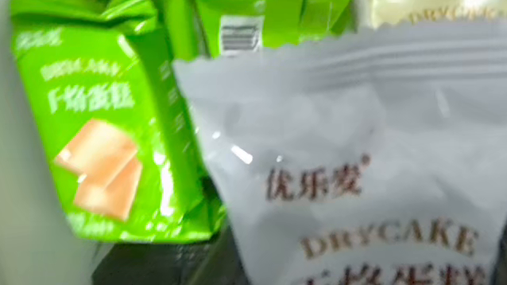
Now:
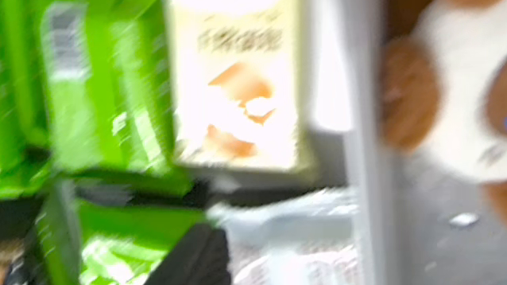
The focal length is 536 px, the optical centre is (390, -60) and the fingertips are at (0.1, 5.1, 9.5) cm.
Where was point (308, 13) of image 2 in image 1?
out of view
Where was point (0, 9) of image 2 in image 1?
[168, 27]
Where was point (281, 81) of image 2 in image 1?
out of view
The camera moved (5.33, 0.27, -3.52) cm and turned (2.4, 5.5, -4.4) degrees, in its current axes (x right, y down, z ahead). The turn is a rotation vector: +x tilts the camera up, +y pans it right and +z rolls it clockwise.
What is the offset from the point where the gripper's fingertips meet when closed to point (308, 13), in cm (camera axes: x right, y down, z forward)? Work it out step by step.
Same point in image 1: out of view, so can't triangulate
Depth ≈ 18.0 cm
Right of the camera ≈ -2.8 cm
Down from the camera ≈ 2.3 cm
From the fingertips = (right, down, depth) - fingertips = (-2.8, 2.3, 18.0) - (0.1, 5.1, 9.5) = (-2.9, -2.8, 8.5) cm
Between the fingers? no
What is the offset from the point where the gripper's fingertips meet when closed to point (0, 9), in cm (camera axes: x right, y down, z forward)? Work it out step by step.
Same point in image 1: (168, 27)
Lens distortion: small
Without the rotation = (168, 27) rotated by (-2.4, -5.5, 4.4) degrees = (96, 35)
Parallax in x = 96 - 0 = 96 px
Pixels from centre = 96 - 390 = -294 px
Depth = (focal length · move right - pixels from centre · move ahead) / parallax = (536 · 5.33 - (-294) · (-3.52)) / 96 = (2856.88 - 1034.88) / 96 = 1822 / 96 = 19.0 cm
Right of the camera ≈ -13.8 cm
Down from the camera ≈ 2.3 cm
From the fingertips = (right, down, depth) - fingertips = (-13.8, 2.3, 19.0) - (0.1, 5.1, 9.5) = (-13.9, -2.8, 9.5) cm
Between the fingers? no
